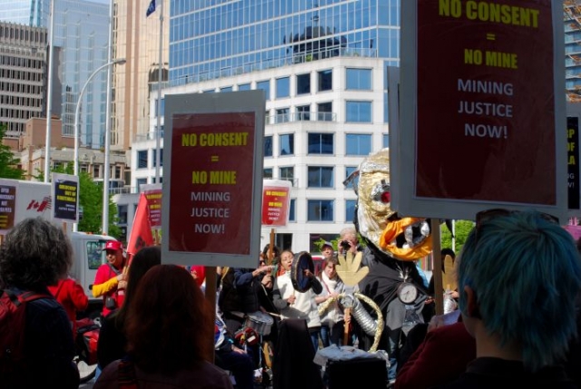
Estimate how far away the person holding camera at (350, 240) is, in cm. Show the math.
Edges: (352, 226), (352, 253)
Actual size ≈ 32.8 cm
Size in the image = 253 - 226 = 27 px
Focal length ≈ 970 px
Distance from the camera = focal length × actual size / size in the image = 970 × 32.8 / 27 = 1178.4 cm
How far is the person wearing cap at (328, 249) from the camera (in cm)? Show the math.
Edges: (327, 241), (327, 259)
Actual size ≈ 24.8 cm
Size in the image = 259 - 241 = 18 px
Distance from the camera = focal length × actual size / size in the image = 970 × 24.8 / 18 = 1336.4 cm
